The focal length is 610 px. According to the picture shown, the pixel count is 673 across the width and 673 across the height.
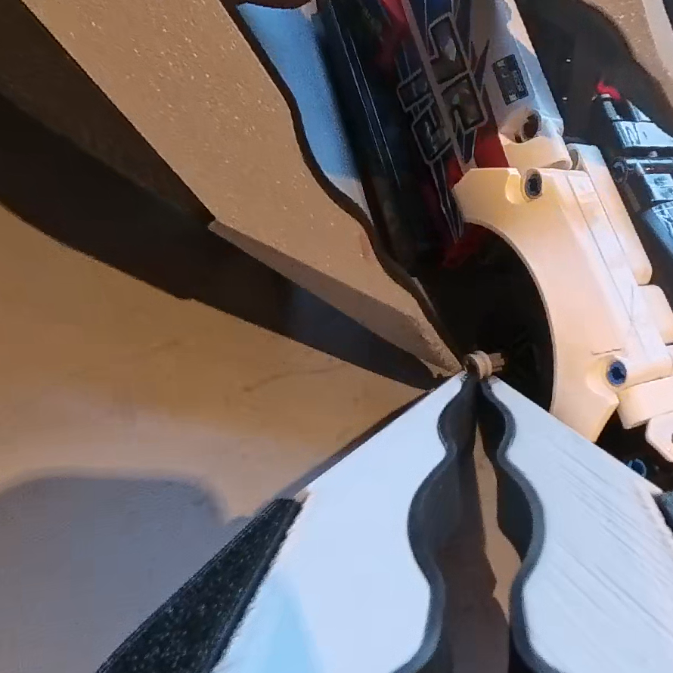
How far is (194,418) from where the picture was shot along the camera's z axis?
154 mm

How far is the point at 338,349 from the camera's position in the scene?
0.170 metres

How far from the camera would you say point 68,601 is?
0.131 meters

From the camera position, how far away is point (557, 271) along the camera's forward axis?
0.433 feet

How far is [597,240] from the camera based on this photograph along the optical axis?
0.135 meters

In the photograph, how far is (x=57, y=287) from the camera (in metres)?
0.164

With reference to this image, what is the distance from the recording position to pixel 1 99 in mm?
185
